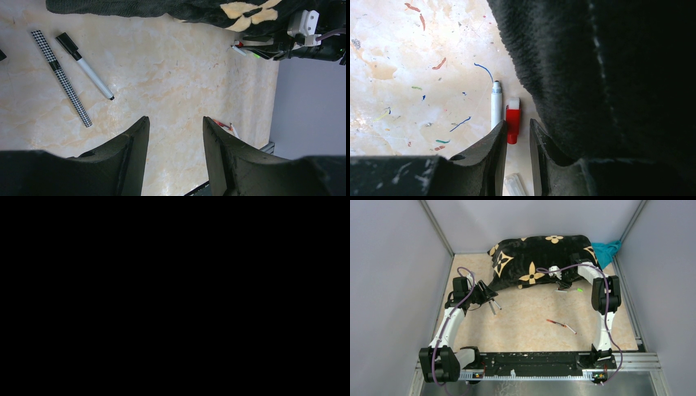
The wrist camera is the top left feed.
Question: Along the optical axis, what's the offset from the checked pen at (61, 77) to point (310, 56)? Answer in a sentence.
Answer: Measured from the camera, point (310, 56) sits behind the checked pen at (61, 77) by 191 mm.

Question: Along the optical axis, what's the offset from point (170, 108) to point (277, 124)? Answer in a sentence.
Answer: Measured from the camera, point (277, 124) sits behind point (170, 108) by 483 mm.

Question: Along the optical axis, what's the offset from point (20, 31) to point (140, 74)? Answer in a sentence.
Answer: Measured from the camera, point (140, 74) sits behind point (20, 31) by 109 mm.

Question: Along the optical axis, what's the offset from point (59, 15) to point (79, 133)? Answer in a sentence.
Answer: Measured from the camera, point (79, 133) sits behind point (59, 15) by 35 mm.

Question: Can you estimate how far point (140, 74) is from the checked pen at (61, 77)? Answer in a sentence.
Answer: The segment joining the checked pen at (61, 77) and point (140, 74) has a length of 117 mm.

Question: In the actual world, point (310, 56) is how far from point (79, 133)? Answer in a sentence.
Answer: Point (79, 133) lies at a distance from point (310, 56) of about 497 mm.

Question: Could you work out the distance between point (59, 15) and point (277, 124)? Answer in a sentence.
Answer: A straight line from point (59, 15) to point (277, 124) would be 915 mm long.

